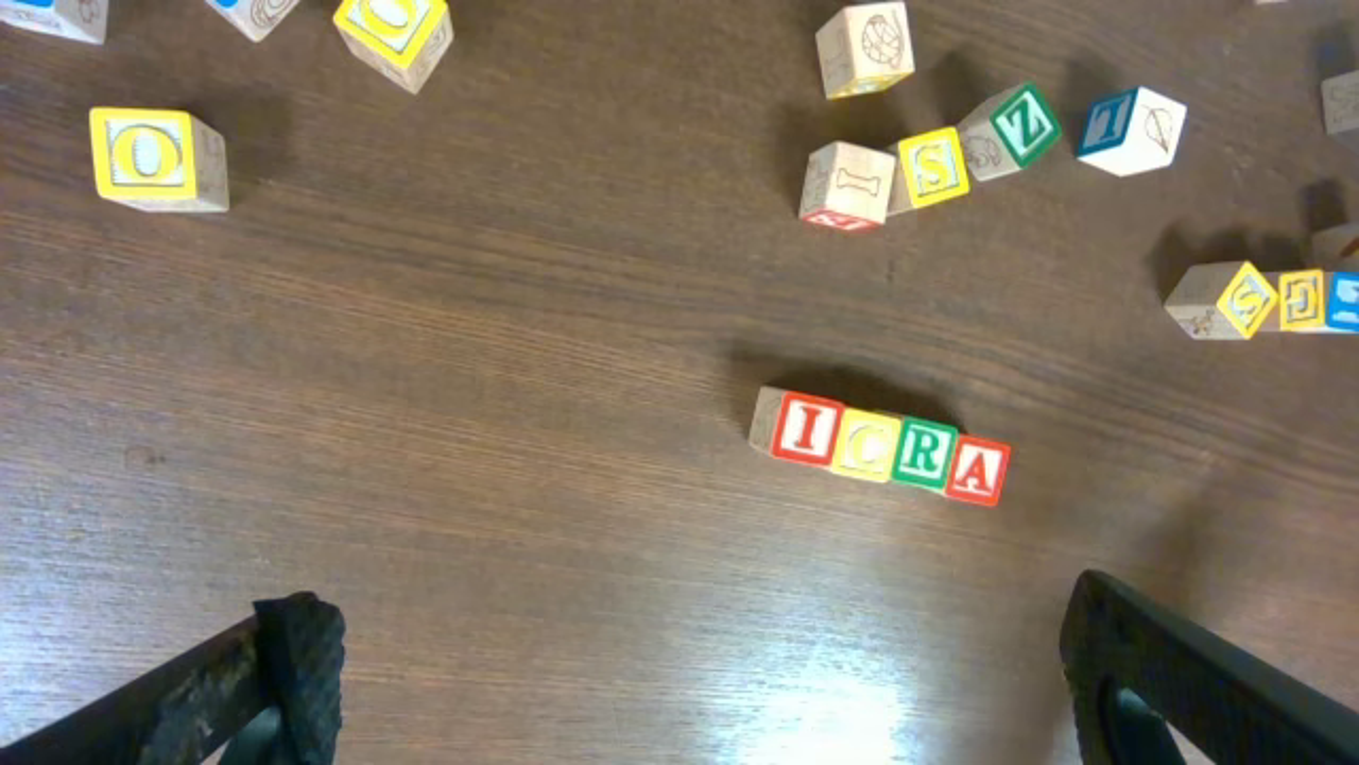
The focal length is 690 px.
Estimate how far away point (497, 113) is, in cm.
29.3
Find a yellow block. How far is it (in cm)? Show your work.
Position in the image: (871, 432)
Edge pixels: (858, 479), (874, 413)
Apparent size = sqrt((874 - 858)**2 + (479 - 413)**2) = 68 px
Physical size ~ 3.1 cm
Distance = focal length * physical size / apparent size = 690 * 3.1 / 68 = 31.5 cm
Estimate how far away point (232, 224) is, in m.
0.272
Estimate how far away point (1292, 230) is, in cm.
40.2
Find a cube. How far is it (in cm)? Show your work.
Position in the image: (865, 54)
Edge pixels: (818, 56), (910, 41)
Apparent size = sqrt((910 - 818)**2 + (56 - 41)**2) = 93 px
Physical size ~ 4.1 cm
Distance = focal length * physical size / apparent size = 690 * 4.1 / 93 = 30.4 cm
